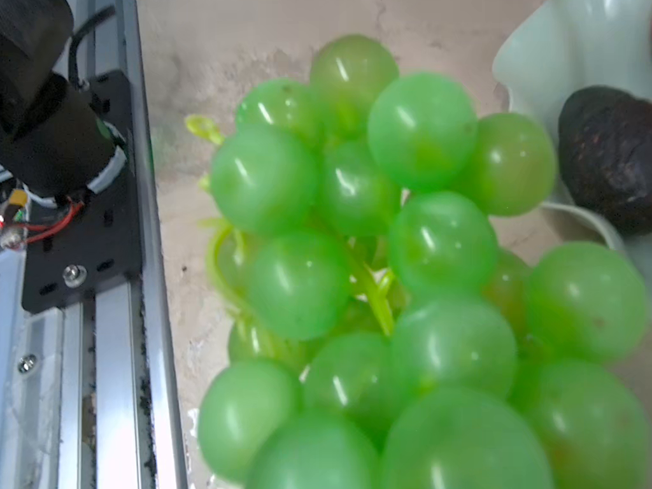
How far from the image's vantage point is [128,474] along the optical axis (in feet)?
0.779

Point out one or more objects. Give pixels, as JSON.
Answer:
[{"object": "grapes", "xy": [409, 277]}]

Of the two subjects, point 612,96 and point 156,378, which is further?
point 156,378

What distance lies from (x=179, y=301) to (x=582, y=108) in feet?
0.827

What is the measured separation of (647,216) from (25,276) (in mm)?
356

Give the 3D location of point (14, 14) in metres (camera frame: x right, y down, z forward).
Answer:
(-0.155, -0.109, 0.223)

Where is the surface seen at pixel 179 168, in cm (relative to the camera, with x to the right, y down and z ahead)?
(-10.4, -5.4, 32.4)

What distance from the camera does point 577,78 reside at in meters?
0.250

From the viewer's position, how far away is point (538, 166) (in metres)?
0.078

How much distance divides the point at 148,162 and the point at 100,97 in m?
0.087

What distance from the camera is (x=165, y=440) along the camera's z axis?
24.1cm

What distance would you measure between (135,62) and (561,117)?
36.4cm

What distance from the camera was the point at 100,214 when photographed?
30.8cm

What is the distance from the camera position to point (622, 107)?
19.5cm

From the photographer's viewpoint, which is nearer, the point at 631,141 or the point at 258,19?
the point at 631,141

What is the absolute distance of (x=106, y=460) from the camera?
0.243 meters

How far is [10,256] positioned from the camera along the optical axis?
0.317 metres

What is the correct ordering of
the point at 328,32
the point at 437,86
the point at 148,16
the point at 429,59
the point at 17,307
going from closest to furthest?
the point at 437,86 < the point at 17,307 < the point at 429,59 < the point at 328,32 < the point at 148,16
